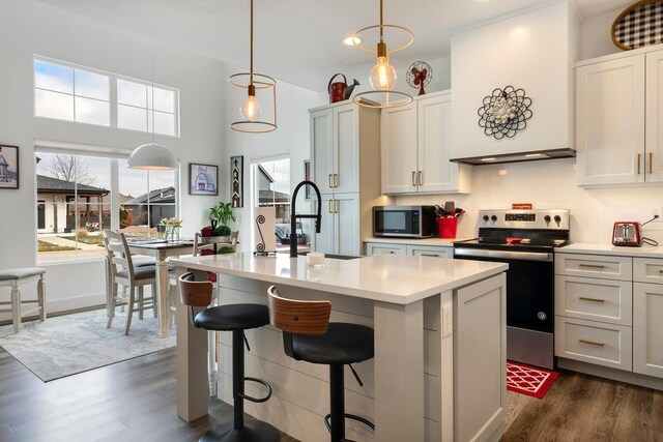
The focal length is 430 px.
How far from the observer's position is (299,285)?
170 centimetres

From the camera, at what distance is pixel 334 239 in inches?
171

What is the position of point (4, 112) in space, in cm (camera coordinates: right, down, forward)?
(-352, -117, 460)

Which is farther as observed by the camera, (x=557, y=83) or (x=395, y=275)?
(x=557, y=83)

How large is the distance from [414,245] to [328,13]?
6.68ft

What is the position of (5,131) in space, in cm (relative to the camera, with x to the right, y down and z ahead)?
(-352, -96, 461)

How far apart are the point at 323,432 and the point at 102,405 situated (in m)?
1.47

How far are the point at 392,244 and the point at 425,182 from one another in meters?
0.68

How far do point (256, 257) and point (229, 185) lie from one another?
15.0 feet

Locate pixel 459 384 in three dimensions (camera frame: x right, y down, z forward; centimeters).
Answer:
(52, 67, 174)

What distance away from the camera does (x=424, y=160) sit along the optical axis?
4.05 m

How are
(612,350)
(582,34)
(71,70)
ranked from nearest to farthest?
(612,350), (582,34), (71,70)

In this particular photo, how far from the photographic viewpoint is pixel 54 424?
2393mm

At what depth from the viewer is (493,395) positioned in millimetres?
2074

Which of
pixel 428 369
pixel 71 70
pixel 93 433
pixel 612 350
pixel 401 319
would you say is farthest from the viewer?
pixel 71 70

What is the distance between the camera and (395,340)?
1.44m

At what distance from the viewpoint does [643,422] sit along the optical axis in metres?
2.37

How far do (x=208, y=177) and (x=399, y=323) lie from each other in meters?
5.71

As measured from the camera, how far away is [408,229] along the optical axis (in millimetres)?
4023

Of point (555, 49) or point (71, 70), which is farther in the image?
point (71, 70)

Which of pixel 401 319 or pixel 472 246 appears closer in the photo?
pixel 401 319

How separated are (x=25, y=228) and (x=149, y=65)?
8.70 feet

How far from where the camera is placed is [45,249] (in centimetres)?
505
